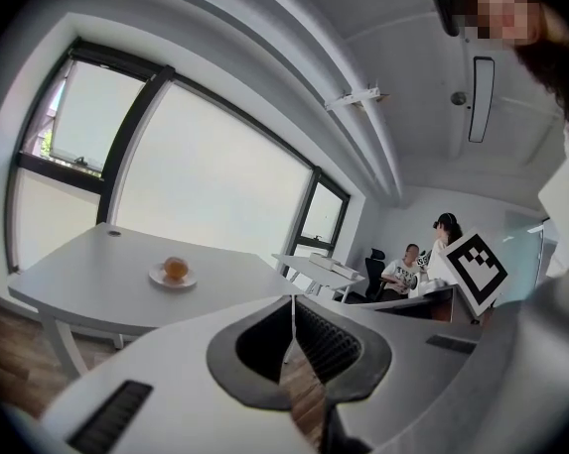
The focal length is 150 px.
<question>Figure out whether the point at <324, 205> or the point at <272, 274> is nearer the camera.</question>
<answer>point at <272, 274></answer>
<question>Figure out whether the point at <333, 216> or the point at <368, 318> is nearer the camera.</question>
<answer>point at <368, 318></answer>
<question>Figure out whether the point at <357, 269> or the point at <195, 213> is nearer the camera.</question>
<answer>point at <195, 213></answer>
<question>How far off is the point at <216, 95> from whoever took this picture (cm)?</question>
<answer>83.2</answer>
<question>The point at <272, 274> is how far from the point at <333, 216> (cm)?</question>
<answer>163.1</answer>
<question>I need the actual distance from the point at <357, 269> to the point at <368, 318>, not the on-screen one. Use cm.</question>
<answer>276.1</answer>
